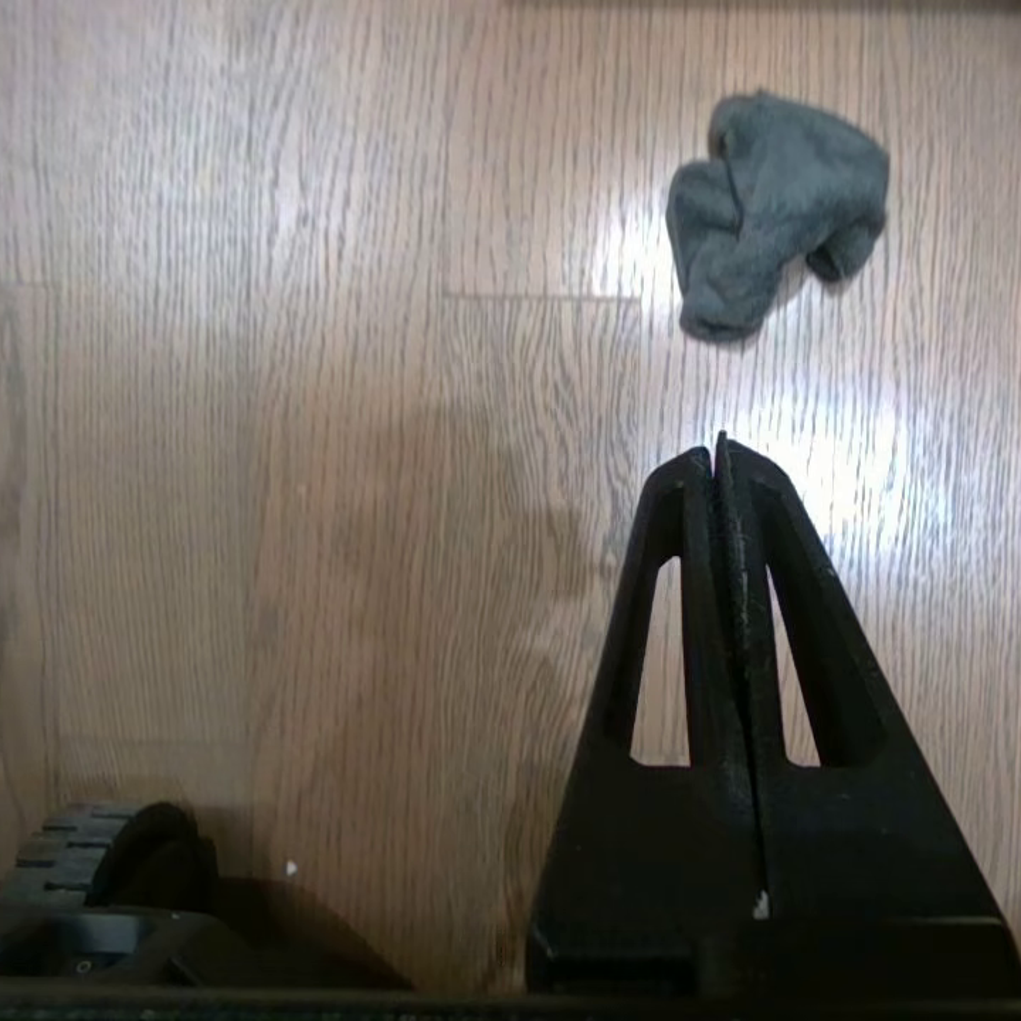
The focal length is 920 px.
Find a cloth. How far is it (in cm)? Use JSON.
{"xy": [774, 204], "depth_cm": 50.8}
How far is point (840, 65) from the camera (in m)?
0.577
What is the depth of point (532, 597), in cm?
58.9
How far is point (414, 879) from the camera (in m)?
0.597
